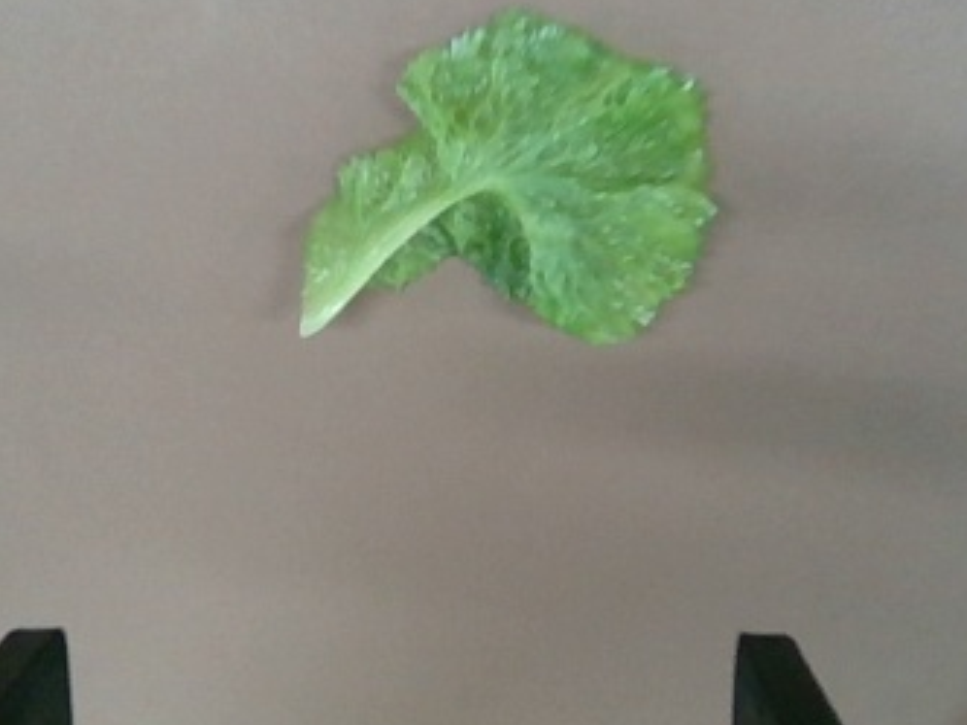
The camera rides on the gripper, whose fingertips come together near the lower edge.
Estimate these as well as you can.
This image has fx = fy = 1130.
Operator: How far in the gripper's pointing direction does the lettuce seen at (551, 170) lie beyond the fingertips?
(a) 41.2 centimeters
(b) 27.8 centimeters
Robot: (b) 27.8 centimeters
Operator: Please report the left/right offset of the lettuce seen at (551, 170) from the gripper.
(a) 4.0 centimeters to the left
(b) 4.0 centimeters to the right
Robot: (b) 4.0 centimeters to the right
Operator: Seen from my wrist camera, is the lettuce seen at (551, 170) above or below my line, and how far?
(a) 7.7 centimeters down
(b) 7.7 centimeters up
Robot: (b) 7.7 centimeters up
